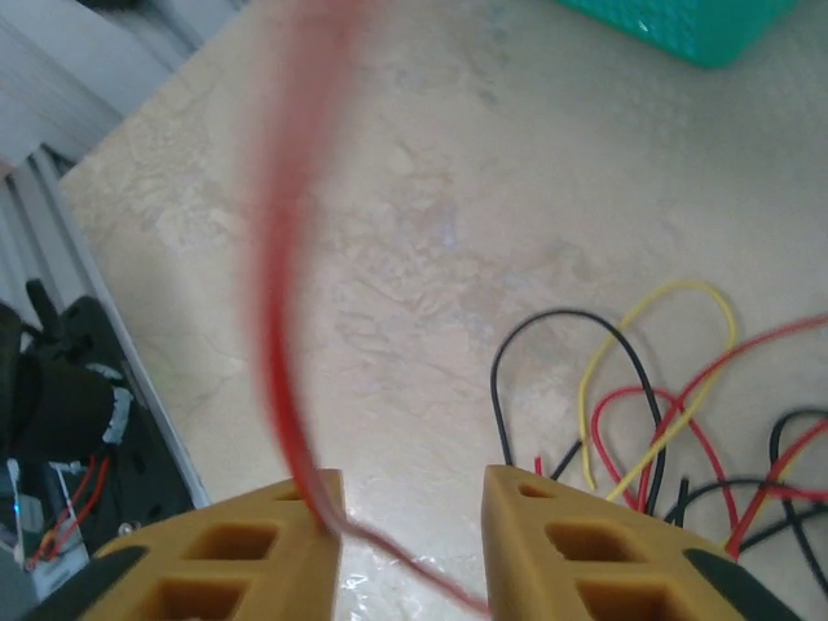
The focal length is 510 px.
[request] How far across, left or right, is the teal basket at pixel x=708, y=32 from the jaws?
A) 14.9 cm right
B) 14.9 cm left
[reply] A
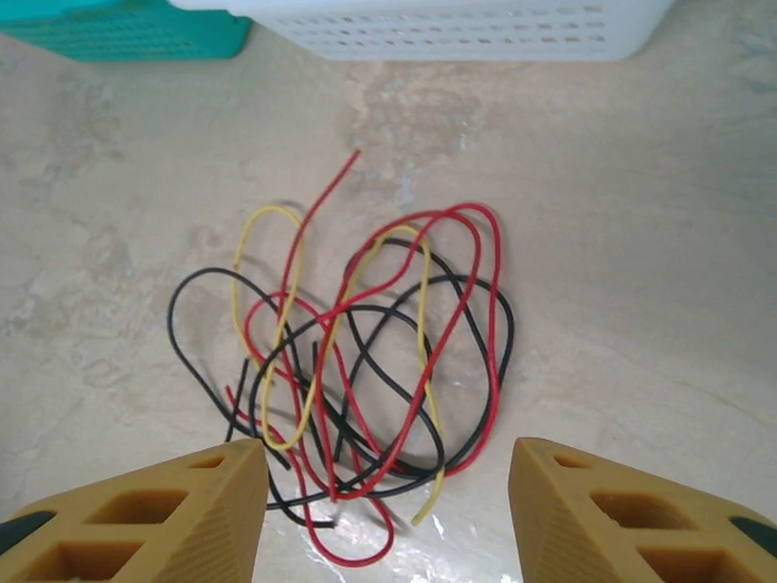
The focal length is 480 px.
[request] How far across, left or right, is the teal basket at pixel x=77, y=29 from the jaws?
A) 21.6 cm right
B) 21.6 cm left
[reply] B
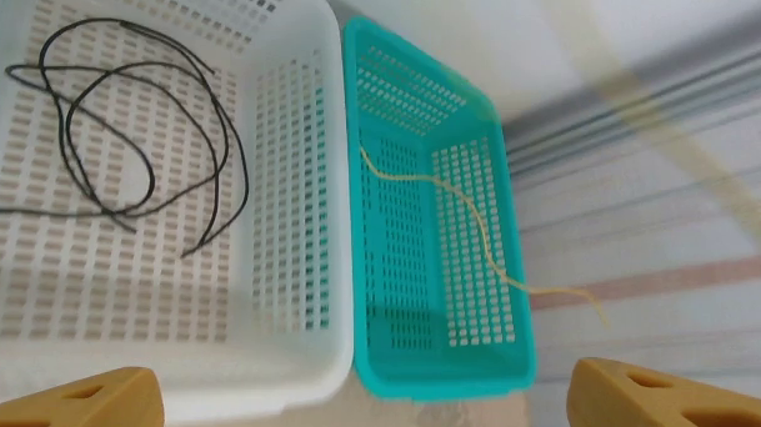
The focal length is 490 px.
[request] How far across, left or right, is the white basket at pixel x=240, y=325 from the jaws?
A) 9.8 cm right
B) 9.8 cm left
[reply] B
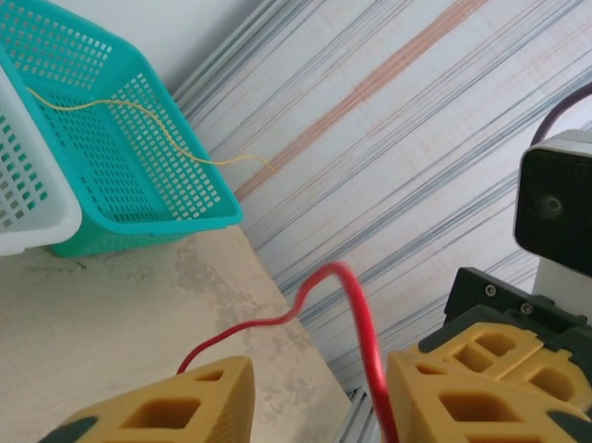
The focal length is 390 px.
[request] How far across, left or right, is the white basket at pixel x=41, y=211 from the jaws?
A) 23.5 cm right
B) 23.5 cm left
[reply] B
